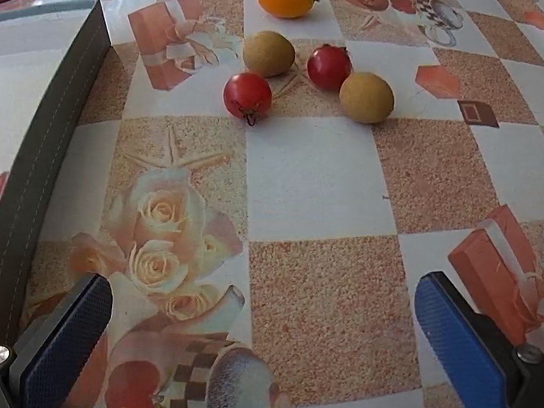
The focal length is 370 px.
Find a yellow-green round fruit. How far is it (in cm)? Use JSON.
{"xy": [365, 97], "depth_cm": 16.4}
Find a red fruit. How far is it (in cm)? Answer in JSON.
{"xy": [329, 65], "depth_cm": 17.8}
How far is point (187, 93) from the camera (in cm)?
18.6
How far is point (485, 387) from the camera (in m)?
0.060
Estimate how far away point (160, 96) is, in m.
0.184
